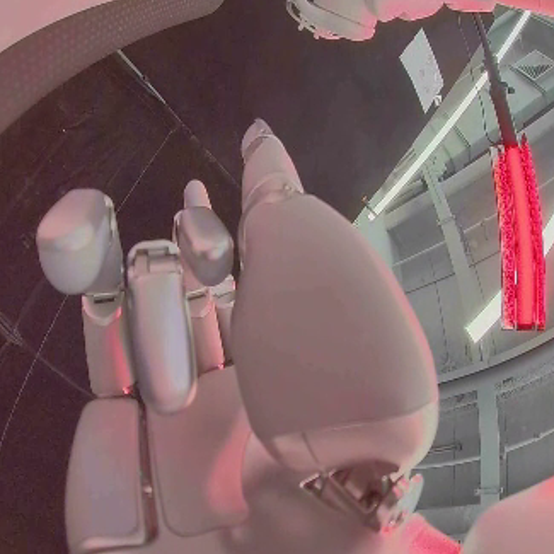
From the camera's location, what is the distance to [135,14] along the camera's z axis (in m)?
0.22

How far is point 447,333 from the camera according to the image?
87.57 inches

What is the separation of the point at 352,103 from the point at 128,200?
1.03 metres

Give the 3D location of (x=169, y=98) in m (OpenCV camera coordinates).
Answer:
(-0.465, -0.604, 0.788)

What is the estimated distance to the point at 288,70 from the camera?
813mm

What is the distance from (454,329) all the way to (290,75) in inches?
104.33

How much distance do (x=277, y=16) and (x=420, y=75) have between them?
0.79 m

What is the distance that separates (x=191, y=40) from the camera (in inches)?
26.61

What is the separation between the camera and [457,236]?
1946 millimetres

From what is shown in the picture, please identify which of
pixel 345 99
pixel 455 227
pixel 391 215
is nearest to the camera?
pixel 345 99

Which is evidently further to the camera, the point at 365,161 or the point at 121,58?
the point at 365,161

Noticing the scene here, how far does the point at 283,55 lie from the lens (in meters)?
0.78

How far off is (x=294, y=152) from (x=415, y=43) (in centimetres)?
80.8

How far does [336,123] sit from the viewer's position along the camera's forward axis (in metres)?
0.97

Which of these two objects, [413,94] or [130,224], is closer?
[130,224]

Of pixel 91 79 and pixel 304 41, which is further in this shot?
pixel 304 41

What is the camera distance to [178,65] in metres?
0.72

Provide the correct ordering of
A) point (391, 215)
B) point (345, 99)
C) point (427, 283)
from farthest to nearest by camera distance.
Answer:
point (391, 215), point (427, 283), point (345, 99)

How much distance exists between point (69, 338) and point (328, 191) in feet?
4.01

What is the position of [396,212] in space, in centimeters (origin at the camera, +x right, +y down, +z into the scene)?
(178.1, -71.3, 309.3)

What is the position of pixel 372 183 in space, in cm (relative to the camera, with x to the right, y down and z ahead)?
(54.0, -40.3, 117.4)

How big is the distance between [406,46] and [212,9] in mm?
952

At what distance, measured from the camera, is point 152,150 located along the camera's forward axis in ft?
2.53
